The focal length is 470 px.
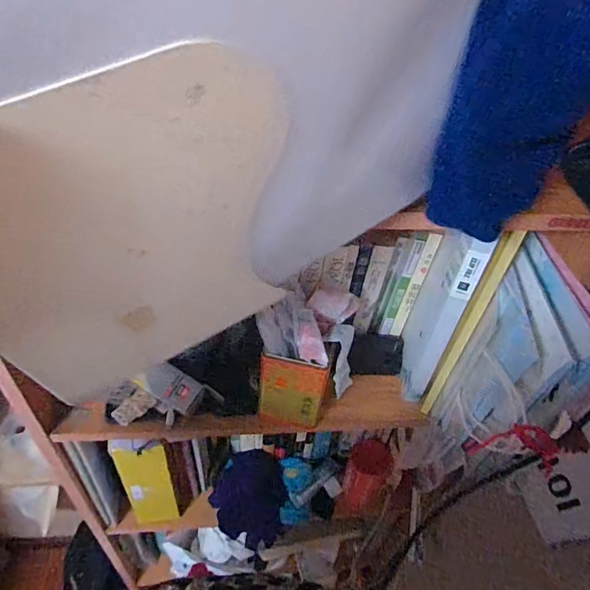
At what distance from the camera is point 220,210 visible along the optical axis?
0.708 feet

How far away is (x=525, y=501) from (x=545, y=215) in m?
0.360

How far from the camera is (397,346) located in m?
0.666

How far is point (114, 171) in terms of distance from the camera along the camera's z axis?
0.173m

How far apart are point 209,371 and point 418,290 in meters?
0.286

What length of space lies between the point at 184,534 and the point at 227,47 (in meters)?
1.052

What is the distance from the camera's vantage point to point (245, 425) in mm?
623

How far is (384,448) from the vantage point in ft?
2.785

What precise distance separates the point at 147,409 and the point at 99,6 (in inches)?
20.93

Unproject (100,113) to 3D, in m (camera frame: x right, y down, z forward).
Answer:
(-0.062, -0.058, 0.150)

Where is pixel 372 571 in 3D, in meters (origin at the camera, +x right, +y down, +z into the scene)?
(0.154, 0.545, 0.920)

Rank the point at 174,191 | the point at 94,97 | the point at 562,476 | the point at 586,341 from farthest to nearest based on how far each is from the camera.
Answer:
the point at 562,476, the point at 586,341, the point at 174,191, the point at 94,97

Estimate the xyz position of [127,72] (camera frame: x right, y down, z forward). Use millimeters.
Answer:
(-51, -68, 143)

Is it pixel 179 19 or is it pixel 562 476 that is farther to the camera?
pixel 562 476

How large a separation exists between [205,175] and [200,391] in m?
0.427

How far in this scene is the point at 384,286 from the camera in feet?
2.083

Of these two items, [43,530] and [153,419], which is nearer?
[153,419]

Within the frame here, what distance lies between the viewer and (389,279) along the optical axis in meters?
0.626

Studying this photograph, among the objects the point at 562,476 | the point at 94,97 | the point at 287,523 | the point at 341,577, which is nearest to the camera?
the point at 94,97

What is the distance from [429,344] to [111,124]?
1.603ft

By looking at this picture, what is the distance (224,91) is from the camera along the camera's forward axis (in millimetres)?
166

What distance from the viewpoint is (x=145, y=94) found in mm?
152

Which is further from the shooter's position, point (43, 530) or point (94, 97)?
point (43, 530)
